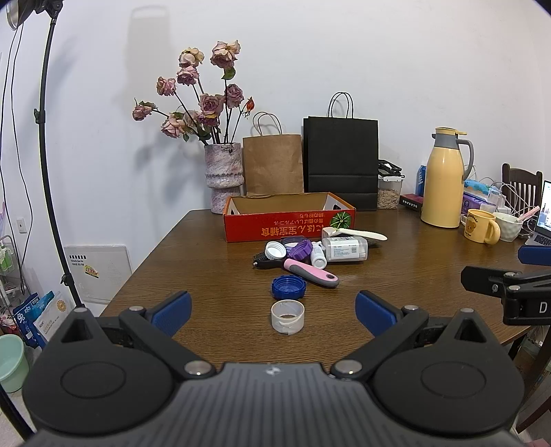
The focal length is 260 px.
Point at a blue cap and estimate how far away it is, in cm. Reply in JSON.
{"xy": [288, 287], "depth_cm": 39.3}
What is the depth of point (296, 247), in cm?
52.1
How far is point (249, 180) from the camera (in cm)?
89.7
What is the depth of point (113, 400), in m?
0.039
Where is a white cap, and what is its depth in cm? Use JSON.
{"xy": [276, 249], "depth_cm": 49.1}
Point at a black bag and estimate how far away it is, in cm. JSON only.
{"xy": [340, 162], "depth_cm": 82.3}
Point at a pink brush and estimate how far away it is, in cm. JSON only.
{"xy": [310, 272], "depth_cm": 43.0}
